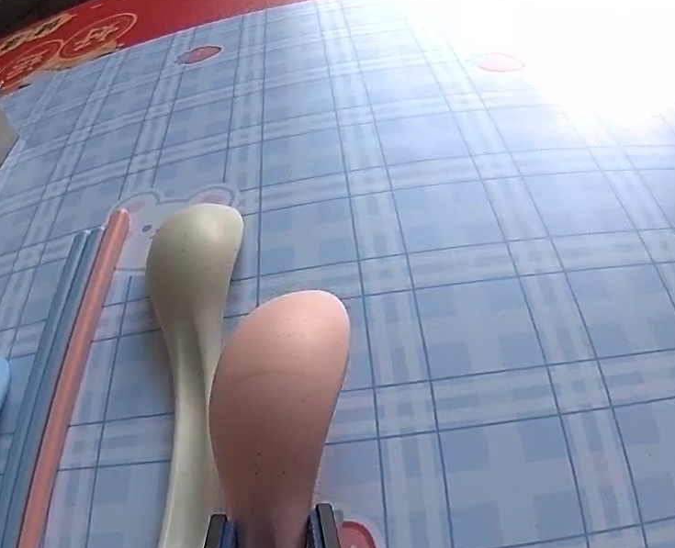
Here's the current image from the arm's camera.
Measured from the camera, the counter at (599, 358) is 155 mm away.
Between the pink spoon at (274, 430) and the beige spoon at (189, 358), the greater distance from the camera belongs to the beige spoon.
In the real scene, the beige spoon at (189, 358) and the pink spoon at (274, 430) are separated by 58 mm, point to point.
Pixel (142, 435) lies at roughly 160 mm from the camera.
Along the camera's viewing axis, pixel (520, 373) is 156 mm out.
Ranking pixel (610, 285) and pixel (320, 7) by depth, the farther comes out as pixel (320, 7).
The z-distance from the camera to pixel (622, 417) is 141 mm.
